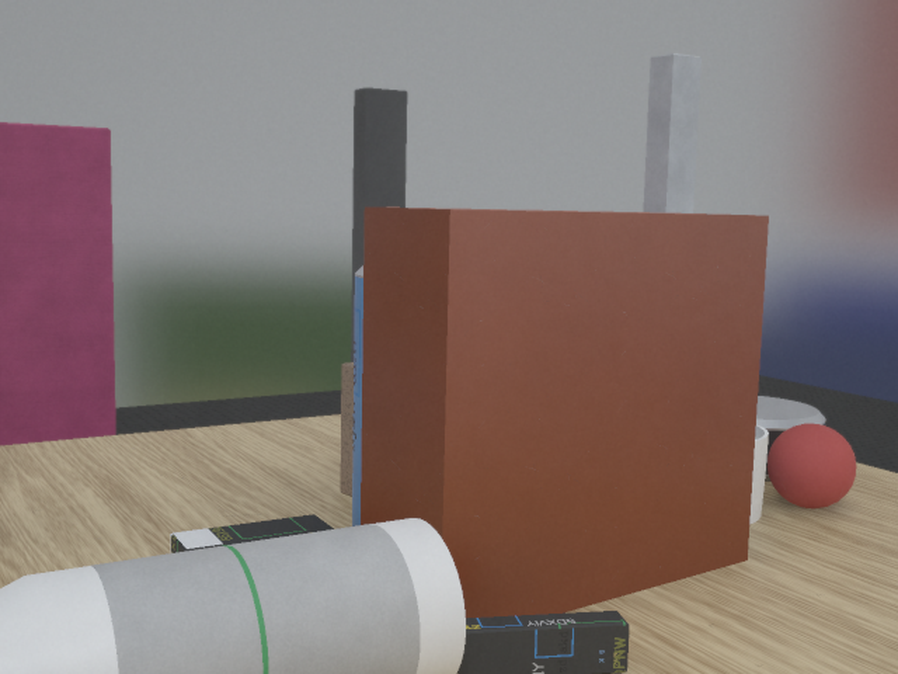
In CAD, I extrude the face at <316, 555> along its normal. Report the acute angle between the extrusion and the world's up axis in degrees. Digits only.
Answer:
21
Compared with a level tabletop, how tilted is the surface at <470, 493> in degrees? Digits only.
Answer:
90
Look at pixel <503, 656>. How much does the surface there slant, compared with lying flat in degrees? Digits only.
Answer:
90
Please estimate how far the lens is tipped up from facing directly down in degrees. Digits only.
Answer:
83
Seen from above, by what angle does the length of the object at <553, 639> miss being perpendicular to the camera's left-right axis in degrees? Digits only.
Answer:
79
